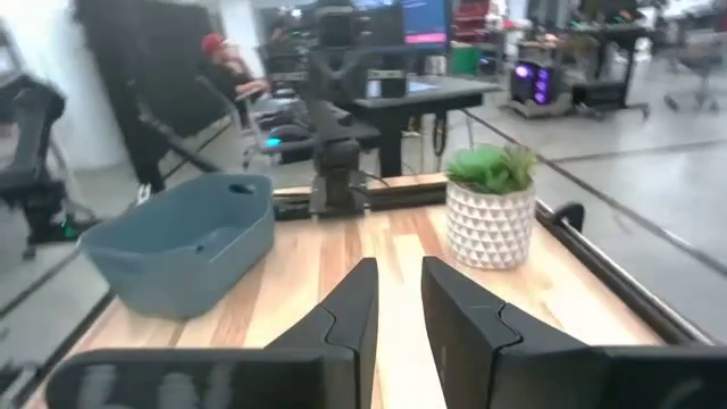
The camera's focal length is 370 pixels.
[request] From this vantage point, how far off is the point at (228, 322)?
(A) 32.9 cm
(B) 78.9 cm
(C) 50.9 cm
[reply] (C) 50.9 cm
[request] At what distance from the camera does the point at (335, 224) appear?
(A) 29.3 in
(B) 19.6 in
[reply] (A) 29.3 in
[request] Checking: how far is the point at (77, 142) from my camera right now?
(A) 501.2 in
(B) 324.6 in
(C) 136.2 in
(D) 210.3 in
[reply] (C) 136.2 in
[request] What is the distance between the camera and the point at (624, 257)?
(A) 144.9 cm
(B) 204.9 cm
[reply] (B) 204.9 cm
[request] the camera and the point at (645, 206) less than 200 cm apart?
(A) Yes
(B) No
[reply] (B) No
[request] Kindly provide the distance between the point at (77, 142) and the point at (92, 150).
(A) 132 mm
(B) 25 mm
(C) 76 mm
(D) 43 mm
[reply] (A) 132 mm
